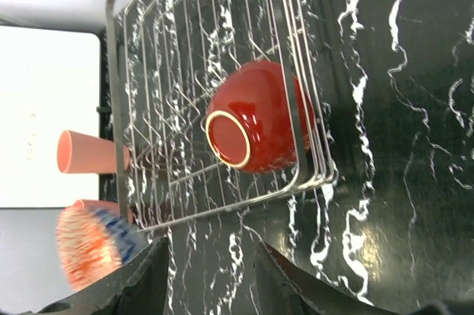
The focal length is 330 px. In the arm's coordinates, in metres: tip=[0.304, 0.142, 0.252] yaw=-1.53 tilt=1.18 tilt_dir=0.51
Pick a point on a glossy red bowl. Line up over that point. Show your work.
Glossy red bowl: at (248, 130)
Spot straight below the gripper: (397, 238)
Gap right in the image ≈ -0.078 m
Gap up in the image ≈ 0.099 m
Image right, in the arm's axes = (cos(yaw), sin(yaw)) = (cos(-1.53), sin(-1.53)) = (0.041, -0.999)
Image up, in the arm's axes = (-sin(yaw), cos(yaw)) = (0.999, 0.041)
Move = gap right · image right + gap up · image up = -0.078 · (0.041, -0.999) + 0.099 · (0.999, 0.041) = (0.096, 0.082) m
New position = tip + move = (0.304, 0.142) + (0.096, 0.082) = (0.400, 0.224) m
Length of the move = √(0.096² + 0.082²) = 0.126 m
Lined up already (within 0.02 m)? 0.126 ≥ 0.02, so no
